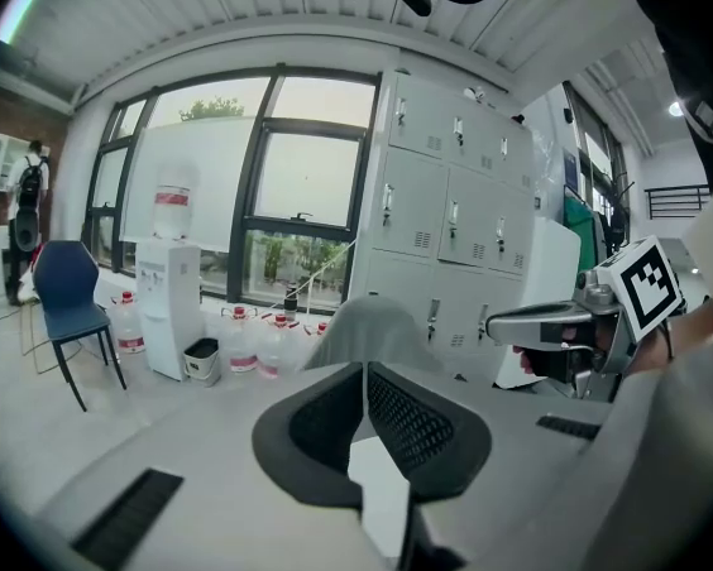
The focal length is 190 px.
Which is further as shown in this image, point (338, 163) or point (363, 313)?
point (338, 163)

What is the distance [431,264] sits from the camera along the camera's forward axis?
0.803m

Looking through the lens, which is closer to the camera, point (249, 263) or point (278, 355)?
point (278, 355)

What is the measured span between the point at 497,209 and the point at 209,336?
1.990 m

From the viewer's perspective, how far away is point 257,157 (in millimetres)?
1264

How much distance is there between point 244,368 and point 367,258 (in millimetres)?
996

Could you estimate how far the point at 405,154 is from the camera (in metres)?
0.697

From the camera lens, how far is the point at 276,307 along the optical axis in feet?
4.955

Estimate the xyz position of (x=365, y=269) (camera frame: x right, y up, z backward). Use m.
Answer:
(0.039, 0.066, -0.787)

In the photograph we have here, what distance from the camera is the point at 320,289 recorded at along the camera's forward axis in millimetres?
1669

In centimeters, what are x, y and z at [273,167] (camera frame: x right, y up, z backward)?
(-68.8, 95.4, -132.7)

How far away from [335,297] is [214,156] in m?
1.705

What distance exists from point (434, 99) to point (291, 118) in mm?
1186

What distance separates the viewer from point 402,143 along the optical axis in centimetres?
68.6

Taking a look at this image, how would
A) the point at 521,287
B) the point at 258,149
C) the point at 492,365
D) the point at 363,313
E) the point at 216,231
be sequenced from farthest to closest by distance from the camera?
1. the point at 216,231
2. the point at 258,149
3. the point at 492,365
4. the point at 521,287
5. the point at 363,313

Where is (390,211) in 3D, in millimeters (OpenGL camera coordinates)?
(138, 307, -744)

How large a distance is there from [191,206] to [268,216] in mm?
792

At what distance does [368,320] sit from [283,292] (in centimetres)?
117.3

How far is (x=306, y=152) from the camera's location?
4.313 ft

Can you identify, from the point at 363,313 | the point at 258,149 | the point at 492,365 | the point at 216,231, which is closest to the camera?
the point at 363,313

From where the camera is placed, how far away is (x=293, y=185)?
1.371 metres

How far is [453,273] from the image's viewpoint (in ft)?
2.688

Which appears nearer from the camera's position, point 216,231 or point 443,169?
point 443,169
